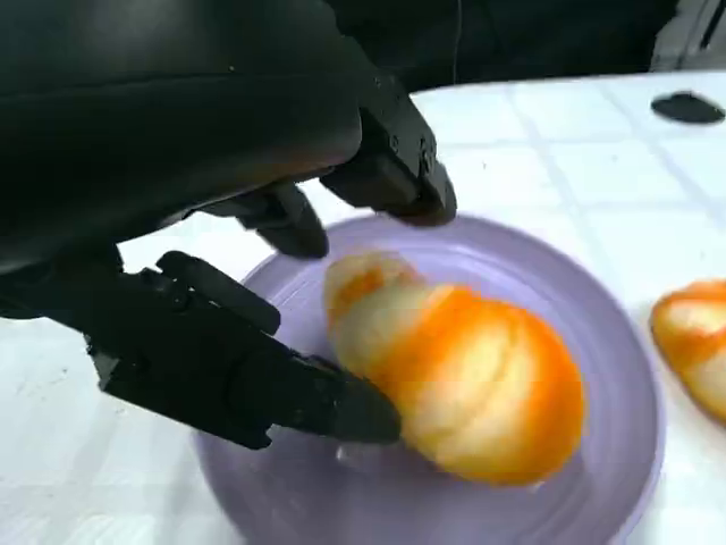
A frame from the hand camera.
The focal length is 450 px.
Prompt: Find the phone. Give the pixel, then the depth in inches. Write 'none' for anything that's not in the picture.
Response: none

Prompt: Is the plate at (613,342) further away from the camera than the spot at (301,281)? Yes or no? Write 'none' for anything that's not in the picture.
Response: no

